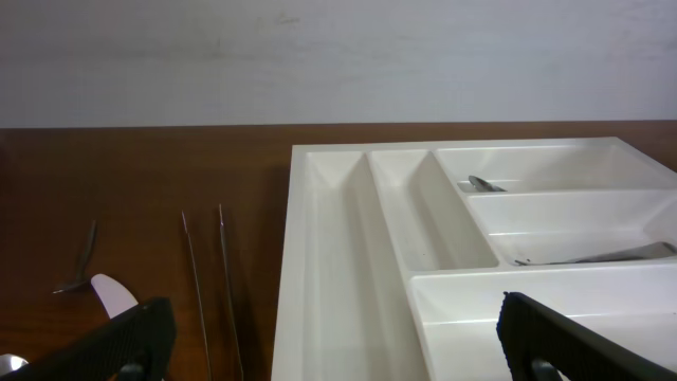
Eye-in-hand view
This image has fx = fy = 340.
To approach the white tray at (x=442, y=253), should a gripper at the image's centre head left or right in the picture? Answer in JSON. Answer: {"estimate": "right"}
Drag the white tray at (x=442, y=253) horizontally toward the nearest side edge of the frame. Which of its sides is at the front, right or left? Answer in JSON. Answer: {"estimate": "right"}
